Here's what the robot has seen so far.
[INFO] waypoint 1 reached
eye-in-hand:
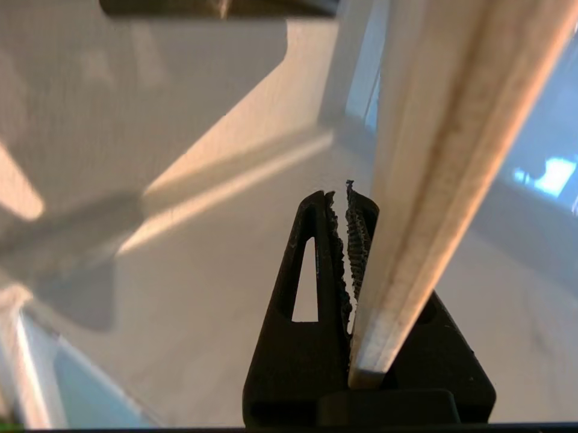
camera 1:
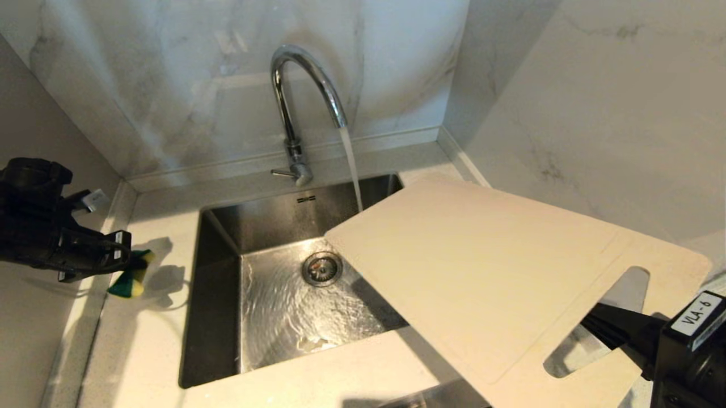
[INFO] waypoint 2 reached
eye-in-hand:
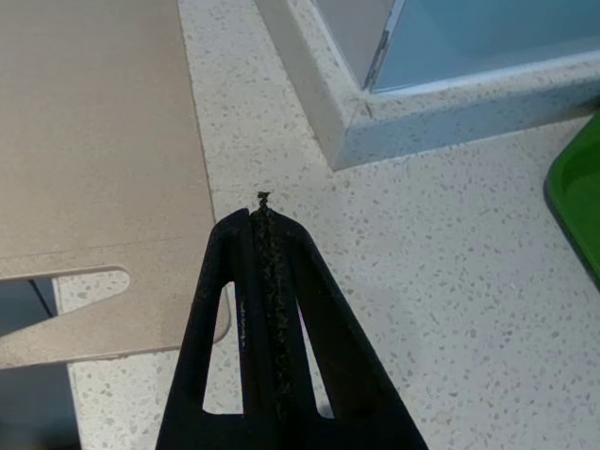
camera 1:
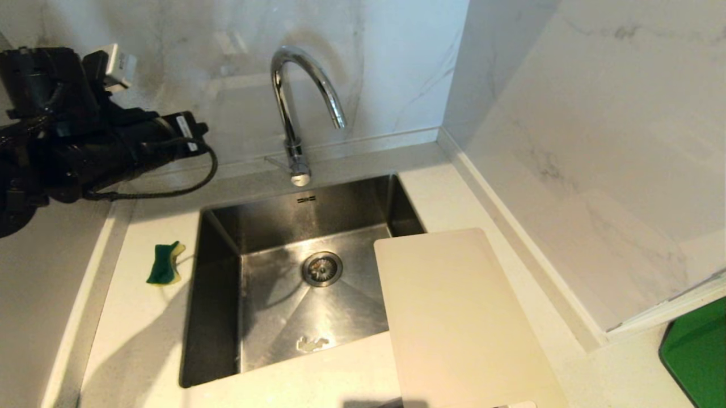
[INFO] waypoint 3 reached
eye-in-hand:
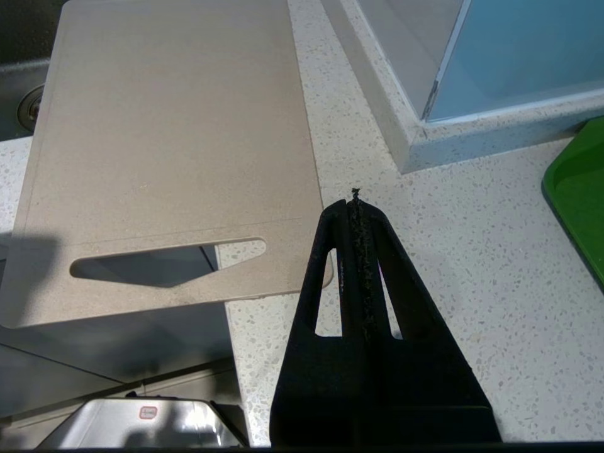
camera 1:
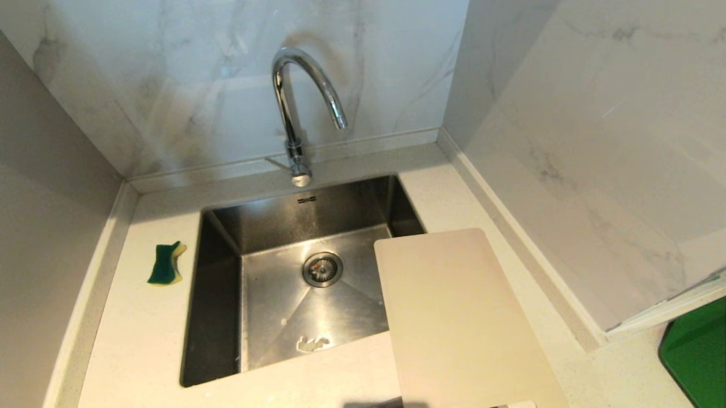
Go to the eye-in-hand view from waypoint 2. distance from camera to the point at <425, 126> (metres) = 0.36
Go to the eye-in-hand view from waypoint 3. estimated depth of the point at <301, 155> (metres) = 0.36
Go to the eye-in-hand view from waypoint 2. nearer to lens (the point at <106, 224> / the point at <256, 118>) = point at <106, 224>
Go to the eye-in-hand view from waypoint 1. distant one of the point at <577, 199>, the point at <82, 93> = point at <577, 199>
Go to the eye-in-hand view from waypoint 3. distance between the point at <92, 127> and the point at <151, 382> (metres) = 0.91
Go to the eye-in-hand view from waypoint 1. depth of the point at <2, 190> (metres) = 0.28
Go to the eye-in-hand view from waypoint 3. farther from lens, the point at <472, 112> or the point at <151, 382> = point at <151, 382>
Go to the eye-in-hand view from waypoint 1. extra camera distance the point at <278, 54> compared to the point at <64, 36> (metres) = 0.21
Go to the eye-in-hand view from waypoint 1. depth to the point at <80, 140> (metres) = 0.31
